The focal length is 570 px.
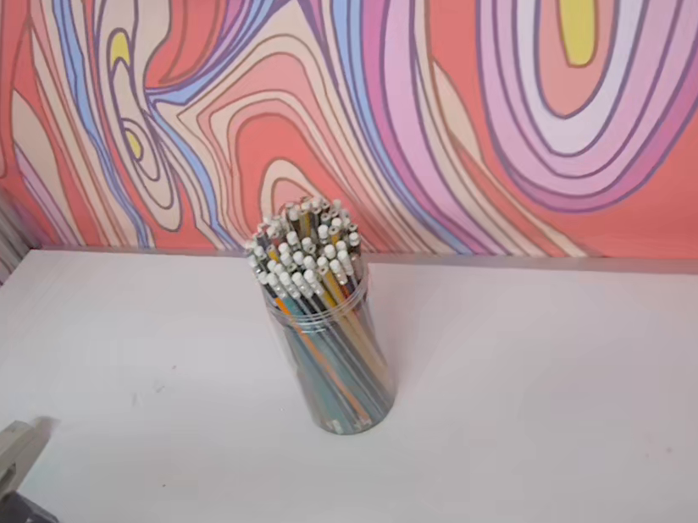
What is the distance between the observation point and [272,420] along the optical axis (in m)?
0.53

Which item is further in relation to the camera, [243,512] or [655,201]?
[655,201]

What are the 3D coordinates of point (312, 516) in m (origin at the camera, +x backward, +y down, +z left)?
(-0.451, 0.201, 0.032)

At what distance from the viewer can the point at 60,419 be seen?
0.59m

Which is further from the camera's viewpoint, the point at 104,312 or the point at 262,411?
the point at 104,312

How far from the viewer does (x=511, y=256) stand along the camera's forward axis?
2.121 ft

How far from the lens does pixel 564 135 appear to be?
558 millimetres

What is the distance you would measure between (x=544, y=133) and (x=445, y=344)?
0.674 feet

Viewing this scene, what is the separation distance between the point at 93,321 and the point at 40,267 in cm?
16.0

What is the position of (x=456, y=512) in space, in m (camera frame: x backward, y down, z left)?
(-0.430, 0.187, -0.084)

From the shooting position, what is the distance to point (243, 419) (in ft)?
1.76

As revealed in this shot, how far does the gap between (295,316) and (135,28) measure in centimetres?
35.9

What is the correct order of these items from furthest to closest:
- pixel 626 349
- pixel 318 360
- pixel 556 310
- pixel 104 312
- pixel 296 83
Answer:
pixel 104 312, pixel 296 83, pixel 556 310, pixel 626 349, pixel 318 360

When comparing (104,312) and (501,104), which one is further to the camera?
(104,312)

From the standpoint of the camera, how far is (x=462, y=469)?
17.98 inches

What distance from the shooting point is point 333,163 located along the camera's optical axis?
638 millimetres

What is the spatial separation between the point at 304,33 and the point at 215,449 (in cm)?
37.1

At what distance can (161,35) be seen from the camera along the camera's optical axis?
600 millimetres

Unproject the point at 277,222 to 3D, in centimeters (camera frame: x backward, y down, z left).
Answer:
(-42.3, -2.3, 5.3)

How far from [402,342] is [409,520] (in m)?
0.18

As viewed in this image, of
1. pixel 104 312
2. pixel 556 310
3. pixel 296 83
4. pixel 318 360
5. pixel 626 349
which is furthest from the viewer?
pixel 104 312

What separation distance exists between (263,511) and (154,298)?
12.89 inches

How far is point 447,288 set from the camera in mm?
605
